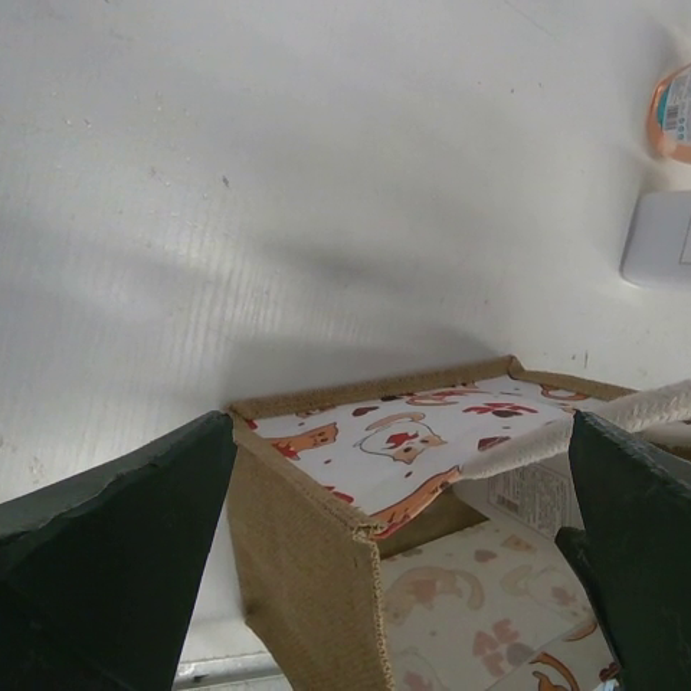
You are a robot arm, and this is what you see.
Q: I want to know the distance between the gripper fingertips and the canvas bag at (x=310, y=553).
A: about 0.117 meters
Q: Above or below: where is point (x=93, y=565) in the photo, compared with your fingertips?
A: below
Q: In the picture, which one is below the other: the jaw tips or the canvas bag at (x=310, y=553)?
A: the canvas bag at (x=310, y=553)
